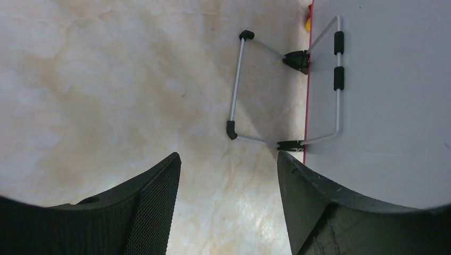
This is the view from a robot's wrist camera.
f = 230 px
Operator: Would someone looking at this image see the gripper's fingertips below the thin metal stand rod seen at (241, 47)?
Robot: yes
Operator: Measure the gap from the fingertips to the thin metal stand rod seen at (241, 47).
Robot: roughly 0.221 m
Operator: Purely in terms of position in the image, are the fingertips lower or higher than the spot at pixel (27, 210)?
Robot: higher
